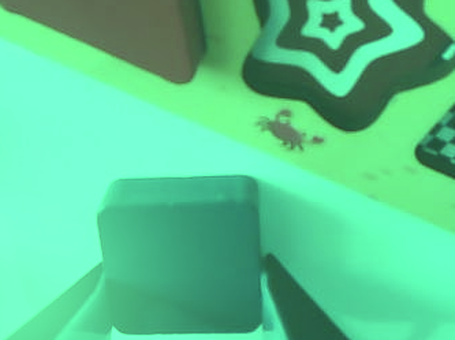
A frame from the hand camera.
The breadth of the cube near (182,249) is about 3 centimetres.
